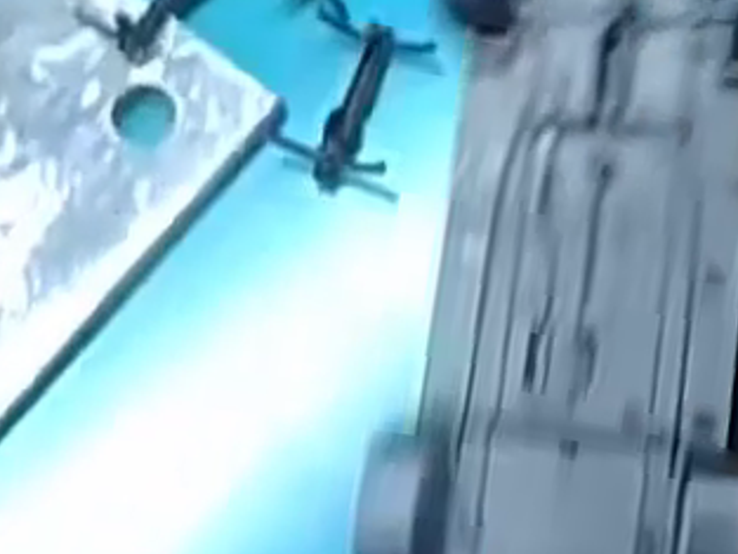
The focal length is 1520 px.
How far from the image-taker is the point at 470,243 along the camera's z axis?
343 millimetres

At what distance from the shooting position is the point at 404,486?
0.32m

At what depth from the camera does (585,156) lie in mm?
341

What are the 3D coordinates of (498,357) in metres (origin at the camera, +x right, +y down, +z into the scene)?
(0.029, 0.018, 0.336)

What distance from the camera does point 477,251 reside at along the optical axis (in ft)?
1.12

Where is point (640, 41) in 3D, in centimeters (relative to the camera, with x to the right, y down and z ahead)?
(6.2, -5.4, 34.5)

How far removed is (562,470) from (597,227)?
0.06m

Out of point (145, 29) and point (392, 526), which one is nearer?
point (392, 526)

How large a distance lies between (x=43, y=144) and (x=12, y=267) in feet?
0.12

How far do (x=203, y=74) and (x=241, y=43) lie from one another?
0.047ft

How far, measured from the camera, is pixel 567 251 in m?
0.34

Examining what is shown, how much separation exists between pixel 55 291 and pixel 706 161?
0.19 meters

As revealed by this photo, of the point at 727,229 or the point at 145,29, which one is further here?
the point at 145,29

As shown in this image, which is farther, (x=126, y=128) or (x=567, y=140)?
(x=126, y=128)

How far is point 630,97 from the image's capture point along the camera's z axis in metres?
0.34

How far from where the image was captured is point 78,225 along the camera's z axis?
1.433 ft

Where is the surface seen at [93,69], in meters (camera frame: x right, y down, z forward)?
(-0.077, -0.059, 0.451)

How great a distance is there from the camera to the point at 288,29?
0.45 metres

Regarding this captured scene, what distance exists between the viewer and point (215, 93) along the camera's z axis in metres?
0.45
